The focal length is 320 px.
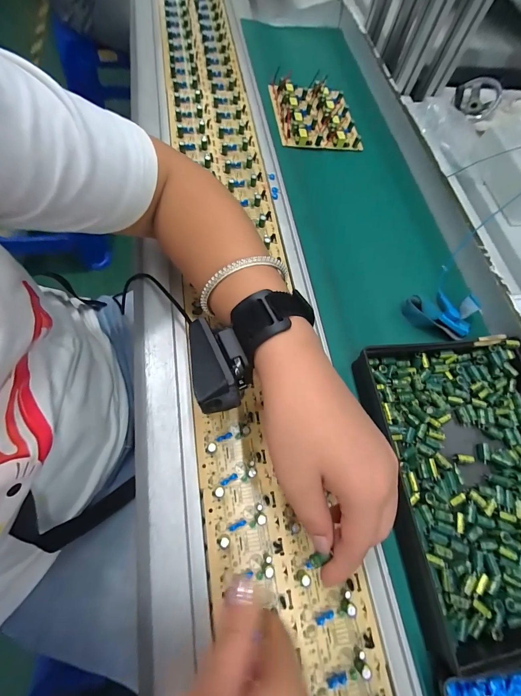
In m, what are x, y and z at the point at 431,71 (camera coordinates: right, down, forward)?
(0.394, -0.636, 0.726)

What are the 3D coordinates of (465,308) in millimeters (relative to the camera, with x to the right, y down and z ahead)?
(219, -42, 336)

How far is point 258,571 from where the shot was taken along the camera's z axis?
0.801 ft

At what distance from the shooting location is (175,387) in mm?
283

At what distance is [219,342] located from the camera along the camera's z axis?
0.22 m

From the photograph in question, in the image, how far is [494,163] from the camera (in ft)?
1.94

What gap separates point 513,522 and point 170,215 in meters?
0.37

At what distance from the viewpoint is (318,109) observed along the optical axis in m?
0.47

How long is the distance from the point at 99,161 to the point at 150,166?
37 millimetres

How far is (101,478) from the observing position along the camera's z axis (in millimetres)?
362

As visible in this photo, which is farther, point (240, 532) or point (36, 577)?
point (36, 577)

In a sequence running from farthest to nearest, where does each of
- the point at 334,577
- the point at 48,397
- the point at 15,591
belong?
the point at 15,591
the point at 48,397
the point at 334,577

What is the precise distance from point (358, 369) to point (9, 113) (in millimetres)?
300

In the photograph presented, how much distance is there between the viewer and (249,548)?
251 mm

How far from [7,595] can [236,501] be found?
0.29 m

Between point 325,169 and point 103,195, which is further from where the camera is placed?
point 325,169

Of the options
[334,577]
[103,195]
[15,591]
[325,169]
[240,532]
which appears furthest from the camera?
[325,169]

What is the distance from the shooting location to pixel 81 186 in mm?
213

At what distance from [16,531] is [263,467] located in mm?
219

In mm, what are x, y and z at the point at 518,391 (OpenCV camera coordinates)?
(249, 42, 304)

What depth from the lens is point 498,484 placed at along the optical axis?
0.27 metres

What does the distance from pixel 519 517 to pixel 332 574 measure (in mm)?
183

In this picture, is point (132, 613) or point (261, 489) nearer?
point (261, 489)
